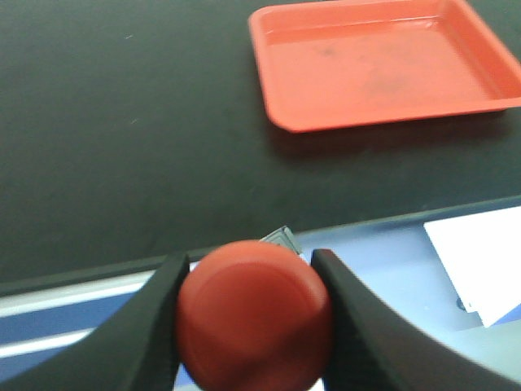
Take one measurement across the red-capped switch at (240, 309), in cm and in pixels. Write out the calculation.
Actual size ≈ 3.7 cm
Endpoints: (177, 309), (330, 309)
Apparent size = 330 − 177 = 153 px
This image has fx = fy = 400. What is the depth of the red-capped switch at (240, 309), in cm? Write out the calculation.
Depth = focal length × actual size / apparent size = 400 × 3.7 / 153 = 9.7 cm
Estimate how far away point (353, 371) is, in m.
0.082
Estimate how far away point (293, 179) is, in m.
0.453
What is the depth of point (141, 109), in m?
0.529
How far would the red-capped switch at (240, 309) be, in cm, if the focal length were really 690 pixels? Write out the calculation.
Depth = focal length × actual size / apparent size = 690 × 3.7 / 153 = 16.7 cm
